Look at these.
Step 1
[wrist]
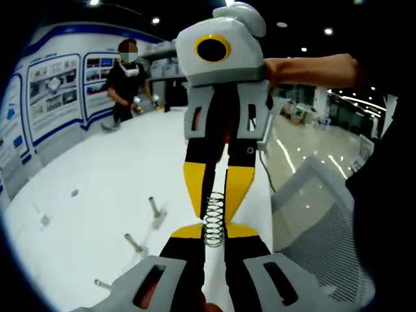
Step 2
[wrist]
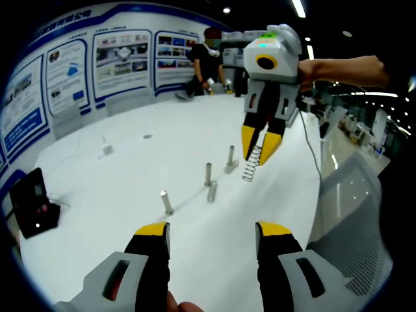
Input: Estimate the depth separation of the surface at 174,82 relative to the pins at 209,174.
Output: approx. 189.3 centimetres
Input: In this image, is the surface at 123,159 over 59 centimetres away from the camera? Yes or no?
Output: no
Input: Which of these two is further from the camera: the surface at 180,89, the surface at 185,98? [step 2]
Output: the surface at 180,89
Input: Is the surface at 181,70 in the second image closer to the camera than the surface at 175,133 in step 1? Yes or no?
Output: no
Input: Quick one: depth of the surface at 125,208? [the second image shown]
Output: approx. 23.5 centimetres
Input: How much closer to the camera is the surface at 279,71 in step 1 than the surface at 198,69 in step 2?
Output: 111.2 centimetres
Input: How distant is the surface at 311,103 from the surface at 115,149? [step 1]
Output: approx. 654.9 centimetres
